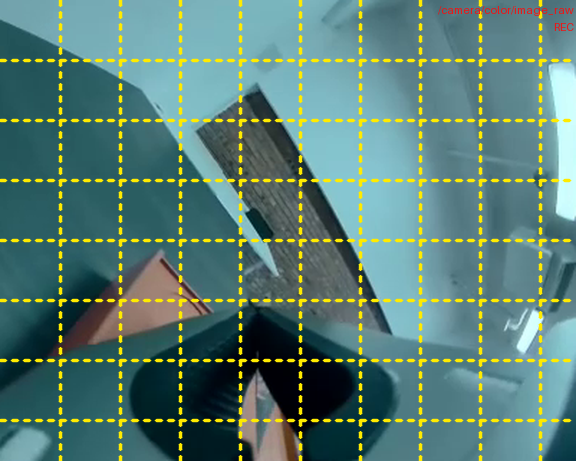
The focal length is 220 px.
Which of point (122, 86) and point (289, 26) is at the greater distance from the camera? point (289, 26)
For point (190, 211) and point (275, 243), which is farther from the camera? point (275, 243)
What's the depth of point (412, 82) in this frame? about 172.0 cm
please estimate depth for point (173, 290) about 18.8 cm
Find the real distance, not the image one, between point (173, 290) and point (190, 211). about 39.8 cm
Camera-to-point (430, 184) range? about 222.5 cm
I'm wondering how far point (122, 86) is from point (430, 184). about 275.3 cm
